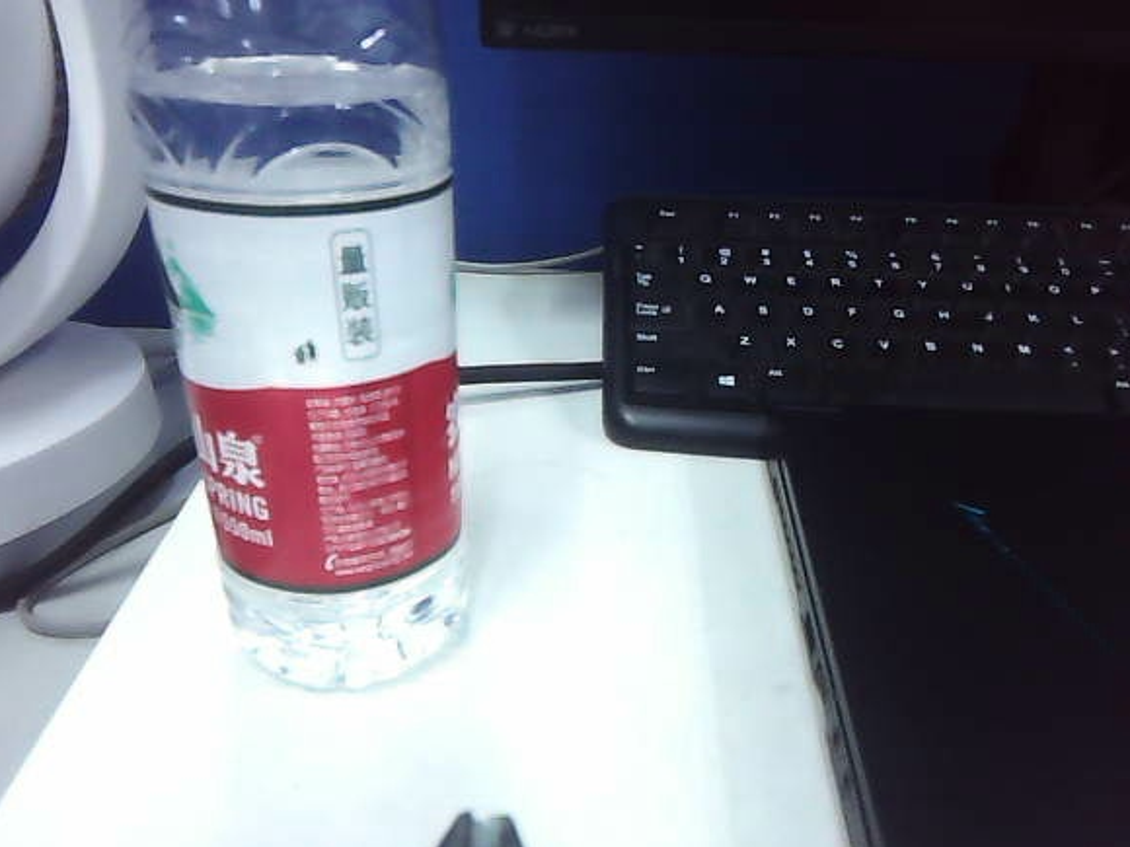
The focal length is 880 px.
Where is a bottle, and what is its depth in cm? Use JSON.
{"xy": [291, 121], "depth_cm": 16.2}
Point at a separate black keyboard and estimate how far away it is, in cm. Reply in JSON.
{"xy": [754, 316], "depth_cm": 37.1}
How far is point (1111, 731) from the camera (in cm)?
19.7
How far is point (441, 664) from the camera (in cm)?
24.1
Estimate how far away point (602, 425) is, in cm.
36.0
